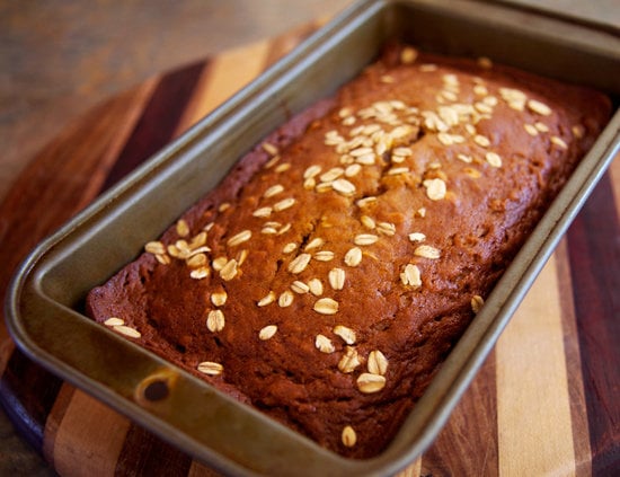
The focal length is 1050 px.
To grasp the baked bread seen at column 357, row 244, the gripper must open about 10 cm.
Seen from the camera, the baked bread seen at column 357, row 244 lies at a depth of 38 cm.
